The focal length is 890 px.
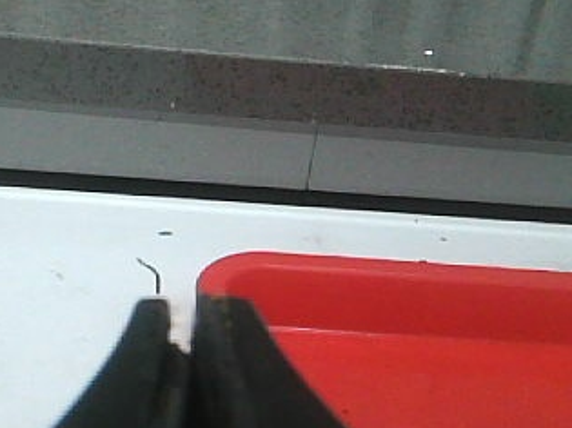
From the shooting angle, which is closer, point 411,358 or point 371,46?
point 411,358

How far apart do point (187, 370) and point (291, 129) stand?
43.0cm

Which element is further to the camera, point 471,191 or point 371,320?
point 471,191

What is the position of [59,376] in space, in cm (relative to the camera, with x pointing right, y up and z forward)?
(-9.8, -7.1, 38.4)

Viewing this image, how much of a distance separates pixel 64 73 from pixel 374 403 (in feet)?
0.827

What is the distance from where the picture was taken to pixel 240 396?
0.304 ft

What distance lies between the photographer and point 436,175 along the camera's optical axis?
569mm

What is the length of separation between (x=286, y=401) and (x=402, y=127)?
0.459 m

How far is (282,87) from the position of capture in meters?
0.519

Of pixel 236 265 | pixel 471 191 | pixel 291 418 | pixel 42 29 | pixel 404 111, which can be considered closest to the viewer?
pixel 291 418

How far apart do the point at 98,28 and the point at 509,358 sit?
288 mm

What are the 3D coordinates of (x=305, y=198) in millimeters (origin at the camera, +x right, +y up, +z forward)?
(13, 10, 572)

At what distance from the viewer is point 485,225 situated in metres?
0.571

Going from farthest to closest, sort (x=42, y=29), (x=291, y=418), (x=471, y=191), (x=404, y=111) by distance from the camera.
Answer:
1. (x=471, y=191)
2. (x=404, y=111)
3. (x=42, y=29)
4. (x=291, y=418)

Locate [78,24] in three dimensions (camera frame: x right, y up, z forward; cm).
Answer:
(-12.3, 11.3, 51.6)

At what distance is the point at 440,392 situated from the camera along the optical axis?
41.3cm

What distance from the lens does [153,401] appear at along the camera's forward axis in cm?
9.3

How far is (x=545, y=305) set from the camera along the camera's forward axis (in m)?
0.452

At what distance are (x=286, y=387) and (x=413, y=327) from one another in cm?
35.7

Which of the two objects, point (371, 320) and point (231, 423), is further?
point (371, 320)

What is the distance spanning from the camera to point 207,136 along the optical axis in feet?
1.757

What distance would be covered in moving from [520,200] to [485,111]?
0.075 meters

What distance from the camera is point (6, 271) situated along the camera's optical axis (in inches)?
17.62
